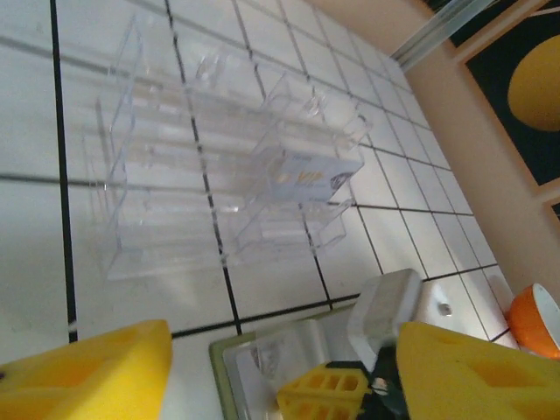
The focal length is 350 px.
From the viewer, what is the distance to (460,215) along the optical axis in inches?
24.45

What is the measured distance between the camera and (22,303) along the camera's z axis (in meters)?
0.167

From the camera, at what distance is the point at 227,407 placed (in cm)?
20.4

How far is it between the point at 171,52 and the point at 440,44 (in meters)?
0.708

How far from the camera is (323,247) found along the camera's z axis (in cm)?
33.2

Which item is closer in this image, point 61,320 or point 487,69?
point 61,320

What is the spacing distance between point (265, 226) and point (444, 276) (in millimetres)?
308

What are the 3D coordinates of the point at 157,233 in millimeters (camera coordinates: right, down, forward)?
(-80, 14, 229)

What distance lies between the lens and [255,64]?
0.400 metres

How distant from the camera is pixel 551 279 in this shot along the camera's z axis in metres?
0.618

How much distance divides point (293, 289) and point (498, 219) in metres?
0.584

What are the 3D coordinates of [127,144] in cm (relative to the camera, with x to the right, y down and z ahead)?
(-10.7, -4.7, 24.3)

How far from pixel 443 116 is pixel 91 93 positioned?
74.4 cm

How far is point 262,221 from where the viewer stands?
29.5 cm

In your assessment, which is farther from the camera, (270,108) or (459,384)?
(270,108)

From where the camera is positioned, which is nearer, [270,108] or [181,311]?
[181,311]

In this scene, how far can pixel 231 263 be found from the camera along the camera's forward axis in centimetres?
25.6
